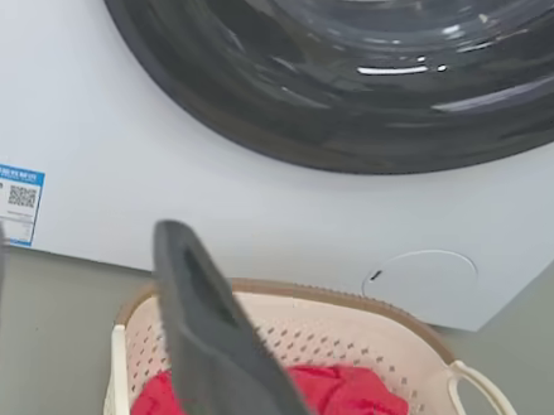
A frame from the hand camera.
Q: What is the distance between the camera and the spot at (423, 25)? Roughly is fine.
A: It's about 53 centimeters away.
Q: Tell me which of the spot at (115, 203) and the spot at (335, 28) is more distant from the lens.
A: Looks like the spot at (115, 203).
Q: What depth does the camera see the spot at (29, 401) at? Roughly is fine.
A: Roughly 55 centimeters.
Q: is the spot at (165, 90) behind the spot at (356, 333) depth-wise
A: nope
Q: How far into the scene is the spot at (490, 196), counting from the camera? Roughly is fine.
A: Estimated at 66 centimeters.
